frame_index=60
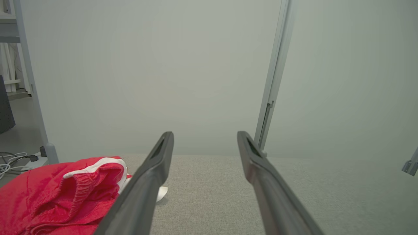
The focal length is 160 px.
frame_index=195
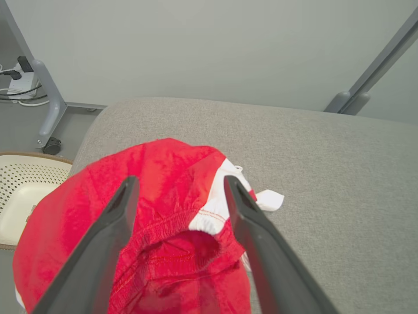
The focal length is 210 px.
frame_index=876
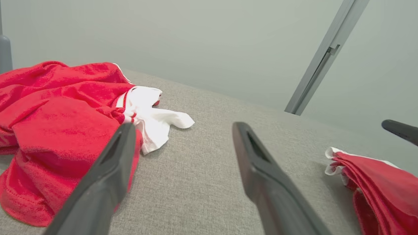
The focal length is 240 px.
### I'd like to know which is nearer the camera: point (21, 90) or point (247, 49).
point (21, 90)

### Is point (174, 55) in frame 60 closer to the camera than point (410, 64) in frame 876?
yes

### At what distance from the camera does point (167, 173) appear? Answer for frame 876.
about 25.6 cm

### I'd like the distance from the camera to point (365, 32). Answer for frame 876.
about 73.1 cm

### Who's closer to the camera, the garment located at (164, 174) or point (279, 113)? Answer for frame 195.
the garment located at (164, 174)

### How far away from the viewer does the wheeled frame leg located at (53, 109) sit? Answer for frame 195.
about 67.3 cm

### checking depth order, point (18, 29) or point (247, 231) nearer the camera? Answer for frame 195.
point (247, 231)

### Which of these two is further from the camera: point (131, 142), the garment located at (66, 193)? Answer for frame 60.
point (131, 142)

